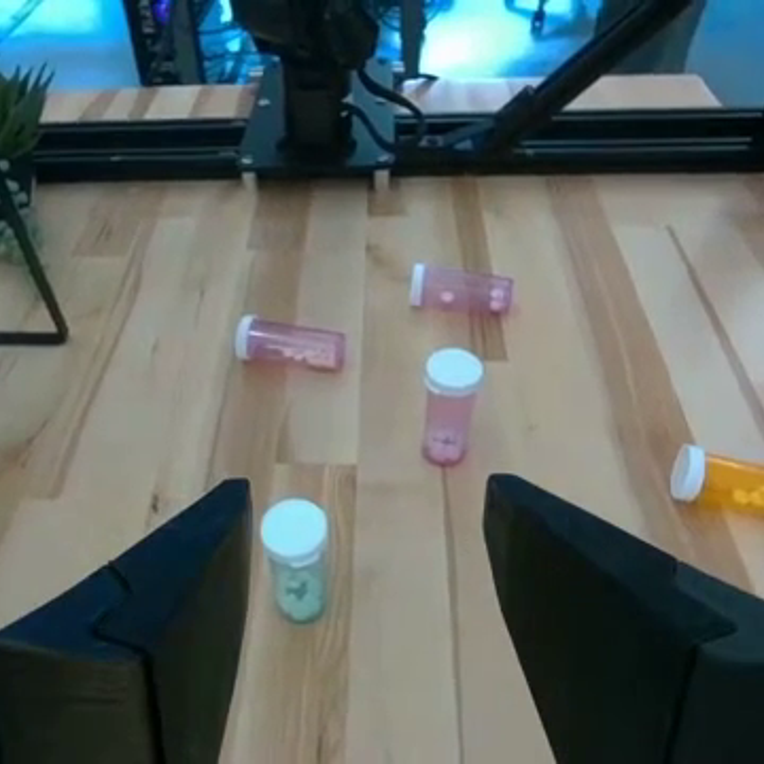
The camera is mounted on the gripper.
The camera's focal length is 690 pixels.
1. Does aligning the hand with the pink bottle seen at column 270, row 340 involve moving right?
No.
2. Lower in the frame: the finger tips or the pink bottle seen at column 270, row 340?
The finger tips.
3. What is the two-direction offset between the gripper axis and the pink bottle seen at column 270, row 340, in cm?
left: 3, then down: 6
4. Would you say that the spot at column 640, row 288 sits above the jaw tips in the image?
Yes.
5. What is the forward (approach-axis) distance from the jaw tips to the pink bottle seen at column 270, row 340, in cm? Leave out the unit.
30
